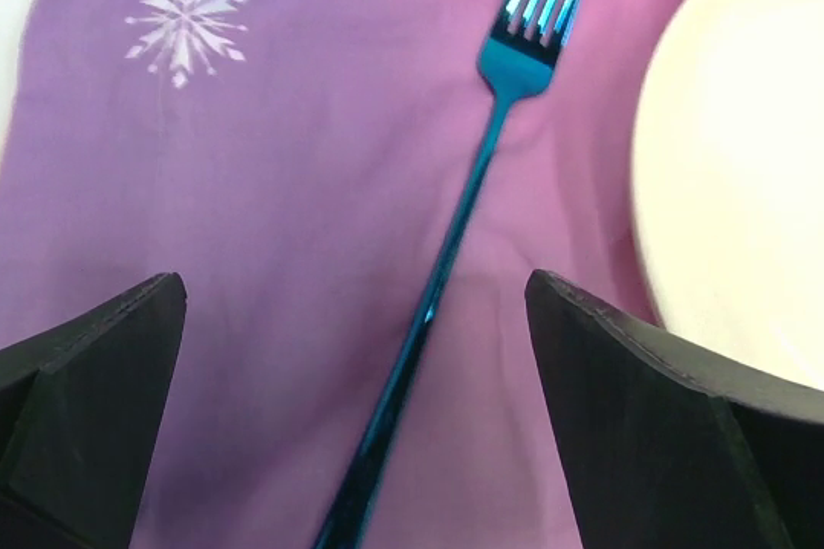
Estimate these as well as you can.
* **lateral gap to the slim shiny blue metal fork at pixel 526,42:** right by 0.053 m
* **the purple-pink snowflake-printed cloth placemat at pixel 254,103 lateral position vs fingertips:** left by 0.030 m
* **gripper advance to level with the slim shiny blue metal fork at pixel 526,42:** 0.078 m
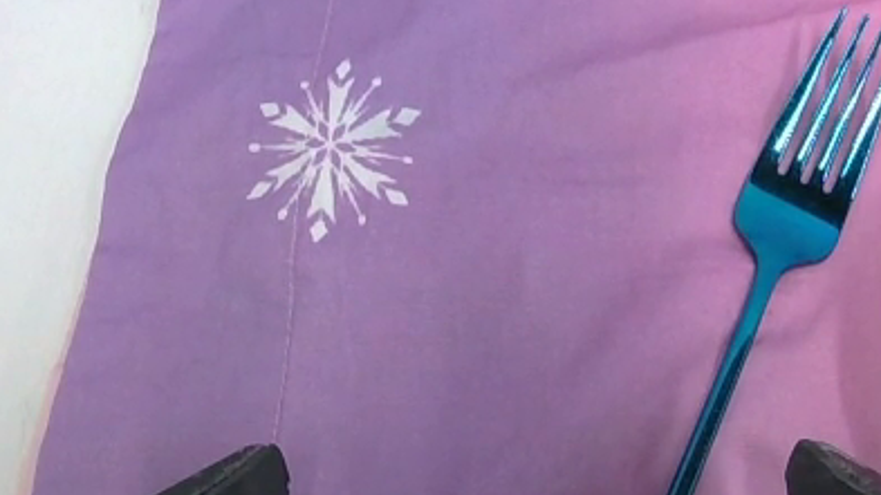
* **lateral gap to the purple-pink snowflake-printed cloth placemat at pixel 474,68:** left by 0.015 m
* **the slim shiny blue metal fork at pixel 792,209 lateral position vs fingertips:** right by 0.057 m
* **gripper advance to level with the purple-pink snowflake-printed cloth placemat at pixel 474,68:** 0.106 m
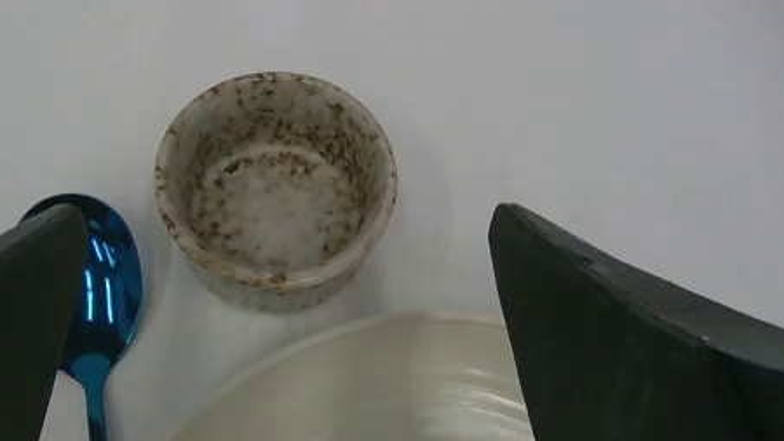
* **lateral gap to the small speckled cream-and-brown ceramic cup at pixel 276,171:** left by 0.006 m
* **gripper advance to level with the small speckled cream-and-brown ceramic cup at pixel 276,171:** 0.059 m
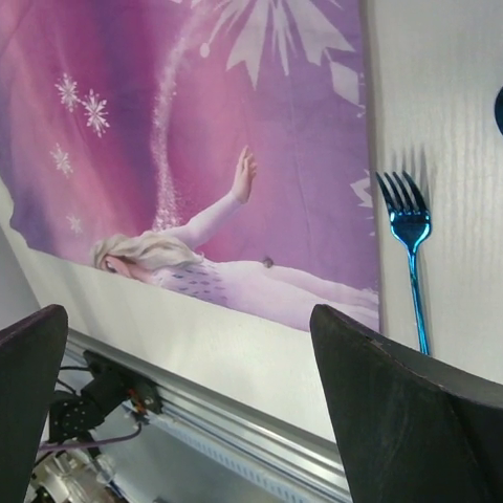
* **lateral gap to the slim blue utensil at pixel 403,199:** right by 0.130 m
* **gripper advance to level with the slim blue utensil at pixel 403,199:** 0.106 m
